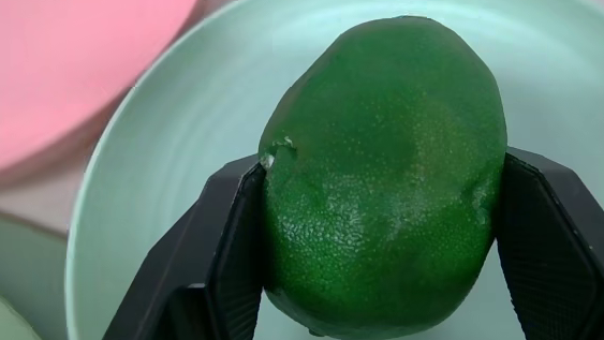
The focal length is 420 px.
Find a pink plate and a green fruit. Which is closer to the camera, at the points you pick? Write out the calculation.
Pink plate: pixel (99, 3), depth ≈ 21.8 cm
Green fruit: pixel (382, 148), depth ≈ 7.5 cm
Comparison: 7.5 < 21.8
Answer: green fruit
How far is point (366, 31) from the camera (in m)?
0.098
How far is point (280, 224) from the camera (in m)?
0.076
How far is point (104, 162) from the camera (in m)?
0.146
